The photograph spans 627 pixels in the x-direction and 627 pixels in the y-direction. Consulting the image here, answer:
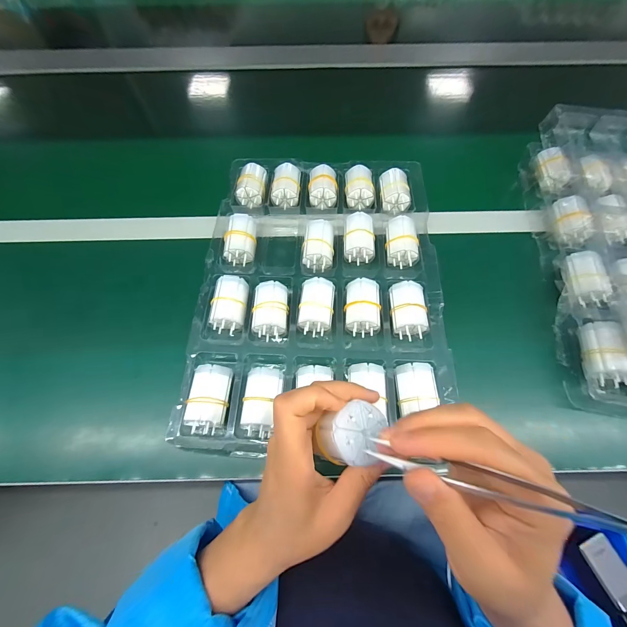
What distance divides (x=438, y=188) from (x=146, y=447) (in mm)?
1863

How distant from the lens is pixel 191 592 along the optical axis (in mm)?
197

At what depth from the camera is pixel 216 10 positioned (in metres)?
0.925

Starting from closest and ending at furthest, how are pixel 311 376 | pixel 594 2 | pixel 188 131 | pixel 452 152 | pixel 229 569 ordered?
pixel 229 569
pixel 311 376
pixel 594 2
pixel 188 131
pixel 452 152

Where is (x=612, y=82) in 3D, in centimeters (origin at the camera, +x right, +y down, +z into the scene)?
(111.1, -85.9, 109.6)

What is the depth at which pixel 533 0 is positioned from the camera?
2.861 feet

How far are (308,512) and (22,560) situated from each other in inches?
39.85

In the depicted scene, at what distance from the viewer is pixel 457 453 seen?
0.464 feet

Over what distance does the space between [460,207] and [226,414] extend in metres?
1.777

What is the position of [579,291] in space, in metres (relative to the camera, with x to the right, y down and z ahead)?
(0.302, -0.024, 0.335)

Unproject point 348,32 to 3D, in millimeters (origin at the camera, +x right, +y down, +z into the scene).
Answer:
(147, -1184, 1246)

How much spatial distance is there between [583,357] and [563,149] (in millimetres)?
305

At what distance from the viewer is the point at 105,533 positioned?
833 mm

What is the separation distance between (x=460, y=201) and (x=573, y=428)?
5.318 feet

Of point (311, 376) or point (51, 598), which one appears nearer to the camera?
point (311, 376)

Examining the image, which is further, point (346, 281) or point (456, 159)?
point (456, 159)

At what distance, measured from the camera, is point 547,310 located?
345 mm

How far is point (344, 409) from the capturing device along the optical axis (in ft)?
0.613

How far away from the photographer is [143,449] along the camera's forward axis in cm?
28.9

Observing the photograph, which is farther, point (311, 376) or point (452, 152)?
point (452, 152)

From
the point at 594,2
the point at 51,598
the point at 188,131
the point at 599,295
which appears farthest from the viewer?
the point at 188,131

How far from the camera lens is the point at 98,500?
2.710 feet

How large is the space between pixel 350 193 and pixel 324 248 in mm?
104
